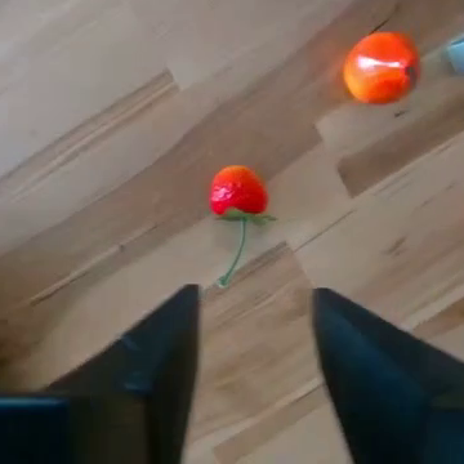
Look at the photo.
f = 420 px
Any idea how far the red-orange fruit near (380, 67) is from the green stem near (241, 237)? around 98 millimetres
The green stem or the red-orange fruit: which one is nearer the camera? the red-orange fruit
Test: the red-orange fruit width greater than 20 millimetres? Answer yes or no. yes
